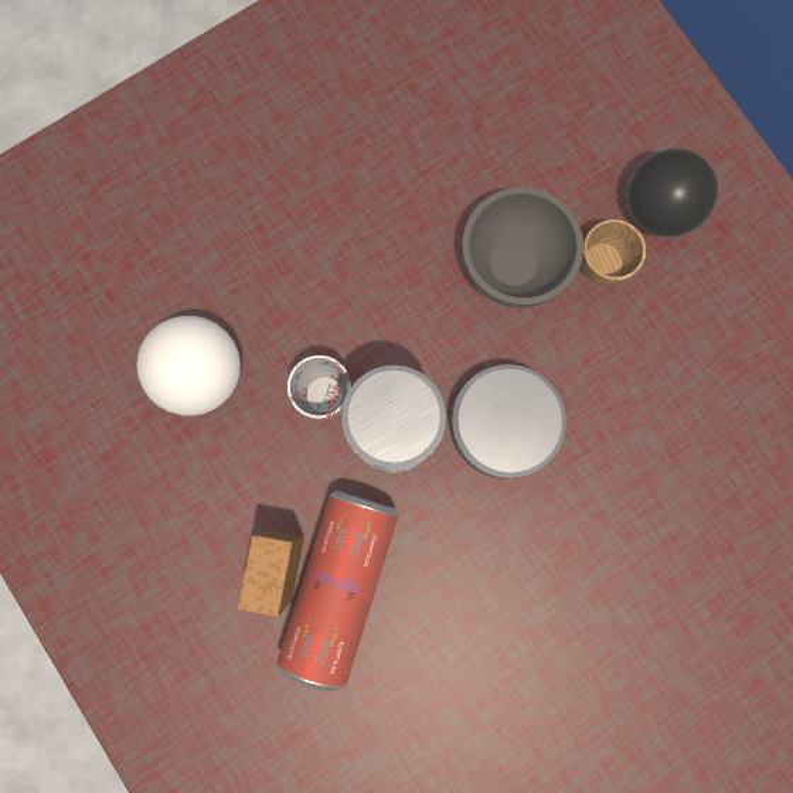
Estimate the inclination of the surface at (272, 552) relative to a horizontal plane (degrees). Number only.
0
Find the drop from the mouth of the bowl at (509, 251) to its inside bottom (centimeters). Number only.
4.3
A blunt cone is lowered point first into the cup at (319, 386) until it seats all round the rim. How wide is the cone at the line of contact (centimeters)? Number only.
4.2
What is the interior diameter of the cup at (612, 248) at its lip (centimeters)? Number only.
4.3
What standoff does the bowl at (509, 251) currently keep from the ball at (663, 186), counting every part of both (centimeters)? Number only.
4.9
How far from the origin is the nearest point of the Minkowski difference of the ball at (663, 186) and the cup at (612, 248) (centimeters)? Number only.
0.8
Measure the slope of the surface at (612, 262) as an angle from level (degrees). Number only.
0
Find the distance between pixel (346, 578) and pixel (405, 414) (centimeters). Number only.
13.5
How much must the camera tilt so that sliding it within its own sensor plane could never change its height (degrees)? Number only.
7
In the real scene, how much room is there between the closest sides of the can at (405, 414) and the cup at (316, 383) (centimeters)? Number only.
0.5
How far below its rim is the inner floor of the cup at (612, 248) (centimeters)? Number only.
3.4
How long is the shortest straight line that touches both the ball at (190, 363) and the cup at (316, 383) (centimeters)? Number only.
3.9
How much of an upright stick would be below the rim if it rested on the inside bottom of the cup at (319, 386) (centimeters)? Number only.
4.9
